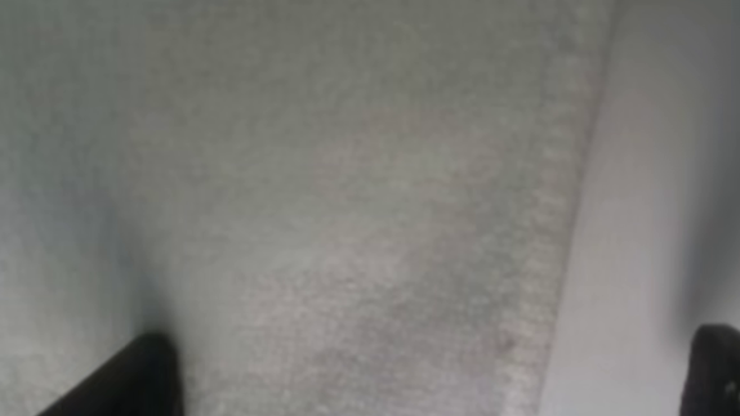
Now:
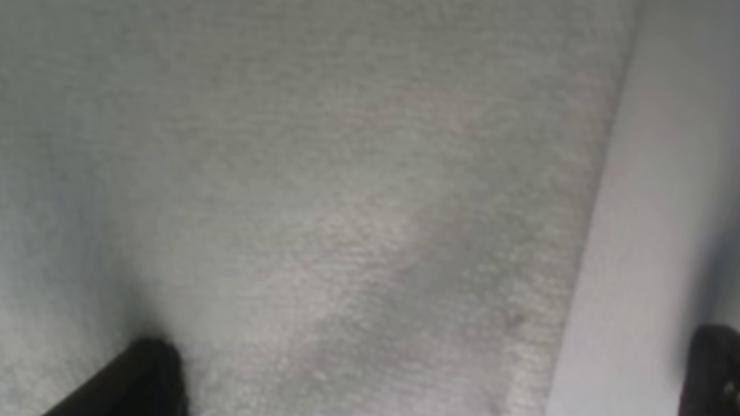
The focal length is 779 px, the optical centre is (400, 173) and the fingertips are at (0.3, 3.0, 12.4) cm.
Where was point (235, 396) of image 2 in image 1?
out of view
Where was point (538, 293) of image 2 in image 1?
[525, 319]
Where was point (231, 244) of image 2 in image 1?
[237, 278]
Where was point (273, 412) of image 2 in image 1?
out of view
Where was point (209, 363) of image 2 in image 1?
[217, 394]
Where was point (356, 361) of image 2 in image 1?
[356, 394]
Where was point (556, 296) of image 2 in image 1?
[541, 322]
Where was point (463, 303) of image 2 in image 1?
[458, 333]
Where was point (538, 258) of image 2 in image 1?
[524, 289]
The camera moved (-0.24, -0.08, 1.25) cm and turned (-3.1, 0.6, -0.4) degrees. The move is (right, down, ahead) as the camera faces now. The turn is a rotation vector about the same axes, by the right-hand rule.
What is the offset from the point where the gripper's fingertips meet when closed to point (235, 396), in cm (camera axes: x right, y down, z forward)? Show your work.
Same point in image 1: out of view, so can't triangulate
Estimated depth ≈ 11.8 cm
Right of the camera = (x - centre x) · depth / focal length = (235 - 400) · 11.8 / 779 = -2.5 cm
Down from the camera = (y - centre y) · depth / focal length = (396 - 173) · 11.8 / 779 = 3.4 cm
From the fingertips = (right, down, depth) - fingertips = (-2.5, 3.4, 11.8) - (0.3, 3.0, 12.4) = (-2.8, 0.4, -0.6) cm
Would the fingertips close on that exact spot? maybe
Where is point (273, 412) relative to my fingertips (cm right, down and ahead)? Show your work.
Same point in image 1: out of view, so can't triangulate
Estimated depth ≈ 11.9 cm
Right of the camera = (x - centre x) · depth / focal length = (273 - 400) · 11.9 / 779 = -1.9 cm
Down from the camera = (y - centre y) · depth / focal length = (412 - 173) · 11.9 / 779 = 3.7 cm
From the fingertips = (right, down, depth) - fingertips = (-1.9, 3.7, 11.9) - (0.3, 3.0, 12.4) = (-2.2, 0.7, -0.5) cm
Would the fingertips close on that exact spot? maybe
